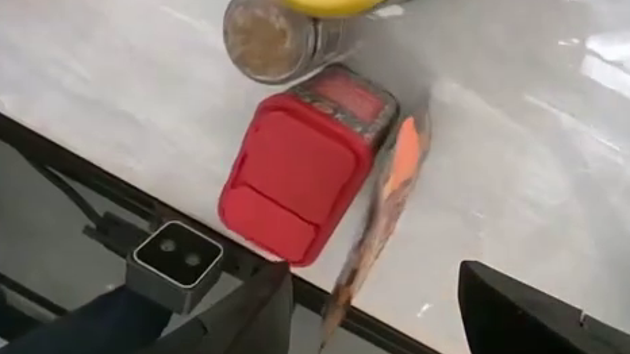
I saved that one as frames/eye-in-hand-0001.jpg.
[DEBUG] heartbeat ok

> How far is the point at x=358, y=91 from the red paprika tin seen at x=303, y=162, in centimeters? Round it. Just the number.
6
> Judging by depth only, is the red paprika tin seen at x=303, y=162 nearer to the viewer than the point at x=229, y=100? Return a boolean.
True
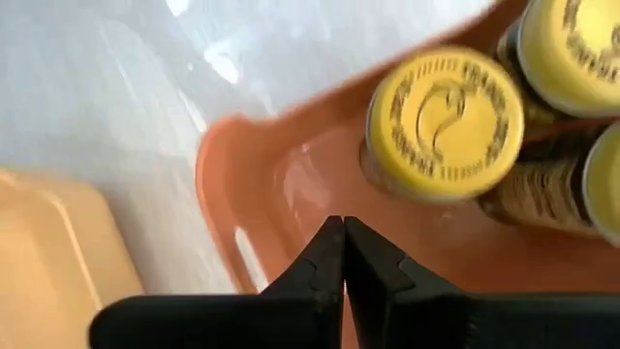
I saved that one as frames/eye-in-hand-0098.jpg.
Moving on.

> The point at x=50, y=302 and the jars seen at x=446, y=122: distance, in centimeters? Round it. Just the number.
29
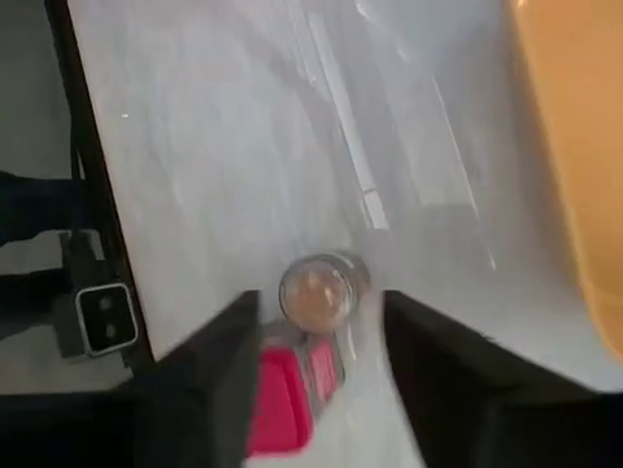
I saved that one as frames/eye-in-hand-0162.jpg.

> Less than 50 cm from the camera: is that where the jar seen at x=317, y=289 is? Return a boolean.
True
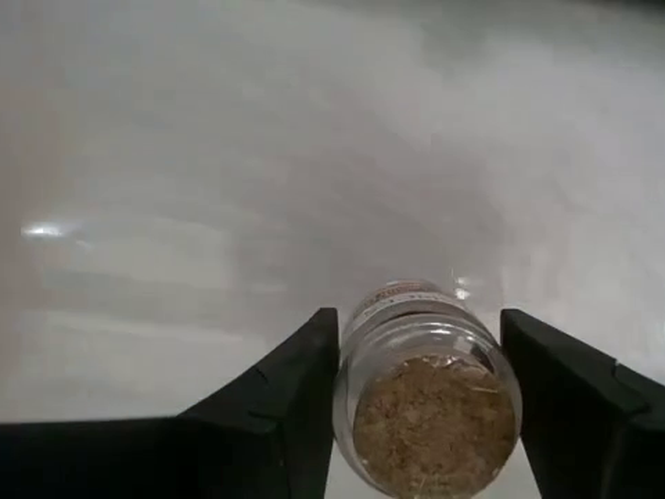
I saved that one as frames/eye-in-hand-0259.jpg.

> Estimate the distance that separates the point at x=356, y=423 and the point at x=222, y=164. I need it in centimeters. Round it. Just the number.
11
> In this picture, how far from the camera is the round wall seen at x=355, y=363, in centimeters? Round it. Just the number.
9
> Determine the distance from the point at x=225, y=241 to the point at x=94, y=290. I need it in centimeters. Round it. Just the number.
5
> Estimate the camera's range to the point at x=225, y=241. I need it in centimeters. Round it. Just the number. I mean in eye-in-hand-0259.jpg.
17
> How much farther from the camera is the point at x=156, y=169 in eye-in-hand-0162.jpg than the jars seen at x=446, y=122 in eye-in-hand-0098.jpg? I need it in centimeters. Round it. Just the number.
20
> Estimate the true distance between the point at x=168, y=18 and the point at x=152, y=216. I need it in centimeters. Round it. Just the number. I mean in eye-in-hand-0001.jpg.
13
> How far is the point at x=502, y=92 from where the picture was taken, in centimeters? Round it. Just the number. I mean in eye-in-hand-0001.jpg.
21
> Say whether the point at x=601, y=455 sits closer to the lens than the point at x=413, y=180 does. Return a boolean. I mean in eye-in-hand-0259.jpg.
True
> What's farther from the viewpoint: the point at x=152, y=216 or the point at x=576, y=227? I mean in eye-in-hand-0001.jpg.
point at x=152, y=216
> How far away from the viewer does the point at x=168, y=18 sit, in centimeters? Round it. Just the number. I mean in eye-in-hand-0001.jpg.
25
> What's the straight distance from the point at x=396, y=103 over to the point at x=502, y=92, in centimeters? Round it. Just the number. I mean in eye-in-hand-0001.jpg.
5
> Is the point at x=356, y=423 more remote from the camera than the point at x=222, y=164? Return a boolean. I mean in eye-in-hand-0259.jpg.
False
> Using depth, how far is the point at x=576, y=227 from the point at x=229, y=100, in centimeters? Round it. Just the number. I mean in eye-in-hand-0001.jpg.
20
